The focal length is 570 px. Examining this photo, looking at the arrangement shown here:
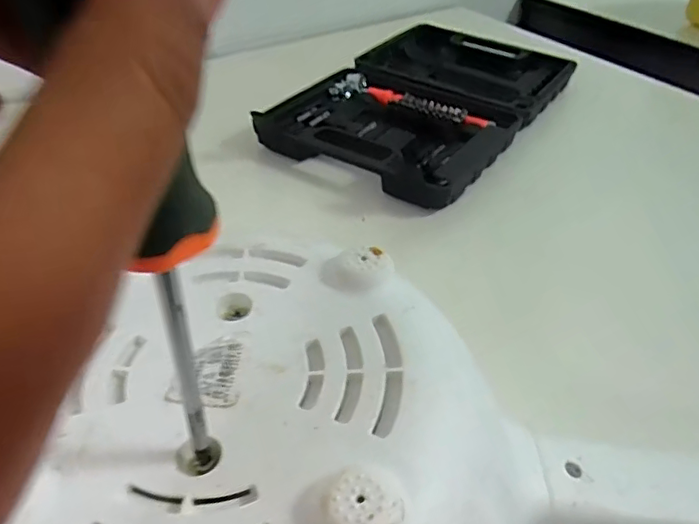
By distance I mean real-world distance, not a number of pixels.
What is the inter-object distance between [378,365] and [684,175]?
0.609m

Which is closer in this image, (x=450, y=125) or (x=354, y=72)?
(x=450, y=125)

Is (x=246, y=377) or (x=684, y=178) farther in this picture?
(x=684, y=178)

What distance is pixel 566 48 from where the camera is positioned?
770mm

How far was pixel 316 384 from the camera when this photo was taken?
20.0 cm

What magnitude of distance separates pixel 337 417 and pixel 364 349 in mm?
30

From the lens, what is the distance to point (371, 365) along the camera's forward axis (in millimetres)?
204

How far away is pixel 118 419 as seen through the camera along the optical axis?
7.48 inches

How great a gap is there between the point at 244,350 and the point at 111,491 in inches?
2.50

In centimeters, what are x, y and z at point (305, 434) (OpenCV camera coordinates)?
(-1.4, 5.6, 18.5)

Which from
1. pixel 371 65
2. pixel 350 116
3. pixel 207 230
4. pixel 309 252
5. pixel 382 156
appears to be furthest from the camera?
pixel 371 65

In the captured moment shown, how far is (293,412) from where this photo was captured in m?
0.193

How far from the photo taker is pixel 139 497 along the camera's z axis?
171 millimetres

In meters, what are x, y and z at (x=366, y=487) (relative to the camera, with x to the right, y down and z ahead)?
(0.005, 0.063, 0.159)

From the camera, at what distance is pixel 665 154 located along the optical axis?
2.212 feet

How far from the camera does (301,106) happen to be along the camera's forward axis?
594 mm

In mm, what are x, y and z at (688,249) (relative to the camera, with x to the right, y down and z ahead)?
(393, -14, 658)

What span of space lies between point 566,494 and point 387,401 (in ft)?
0.319

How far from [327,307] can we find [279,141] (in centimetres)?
33.2

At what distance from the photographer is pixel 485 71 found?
2.212 ft

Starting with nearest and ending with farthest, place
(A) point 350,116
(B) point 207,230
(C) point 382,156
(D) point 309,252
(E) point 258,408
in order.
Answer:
(B) point 207,230 < (E) point 258,408 < (D) point 309,252 < (C) point 382,156 < (A) point 350,116

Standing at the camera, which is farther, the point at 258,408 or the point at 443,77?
the point at 443,77

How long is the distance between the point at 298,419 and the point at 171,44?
5.78 inches
